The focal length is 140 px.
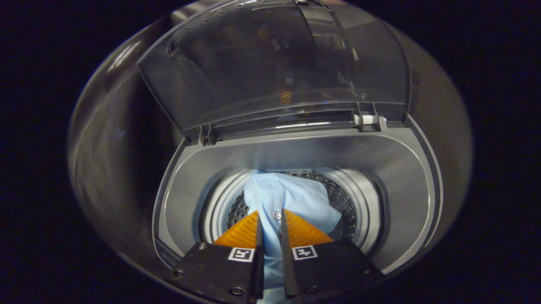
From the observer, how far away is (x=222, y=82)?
0.13 metres

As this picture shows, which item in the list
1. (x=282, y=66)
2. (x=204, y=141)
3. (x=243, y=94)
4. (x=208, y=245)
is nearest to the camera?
(x=208, y=245)

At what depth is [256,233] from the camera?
3.65 inches

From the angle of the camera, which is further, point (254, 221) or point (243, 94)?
point (243, 94)

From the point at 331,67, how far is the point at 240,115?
12.5 cm

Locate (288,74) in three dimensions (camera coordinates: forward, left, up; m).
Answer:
(0.115, -0.015, 0.097)

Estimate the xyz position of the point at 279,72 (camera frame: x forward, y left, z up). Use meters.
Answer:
(0.115, -0.006, 0.098)

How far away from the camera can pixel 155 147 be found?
0.697 feet

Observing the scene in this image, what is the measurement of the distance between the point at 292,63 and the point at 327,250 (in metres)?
0.17

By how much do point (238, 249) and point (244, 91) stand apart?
166 millimetres

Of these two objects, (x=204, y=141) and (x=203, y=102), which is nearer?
(x=203, y=102)

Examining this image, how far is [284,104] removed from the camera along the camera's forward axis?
5.69 inches

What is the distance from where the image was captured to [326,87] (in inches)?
4.73

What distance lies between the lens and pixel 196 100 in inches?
5.85

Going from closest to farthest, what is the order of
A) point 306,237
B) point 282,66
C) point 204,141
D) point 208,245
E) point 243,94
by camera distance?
point 208,245 < point 306,237 < point 282,66 < point 243,94 < point 204,141

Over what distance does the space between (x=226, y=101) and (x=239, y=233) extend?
0.16 m

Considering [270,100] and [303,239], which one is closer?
[303,239]

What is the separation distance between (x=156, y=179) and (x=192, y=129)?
169mm

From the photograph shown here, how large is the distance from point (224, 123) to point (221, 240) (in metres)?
0.16

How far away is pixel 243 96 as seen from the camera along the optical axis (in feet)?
0.47

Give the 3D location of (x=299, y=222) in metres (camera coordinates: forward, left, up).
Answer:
(0.107, -0.022, -0.065)

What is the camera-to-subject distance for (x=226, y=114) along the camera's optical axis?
0.541 ft

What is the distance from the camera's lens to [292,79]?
119 millimetres
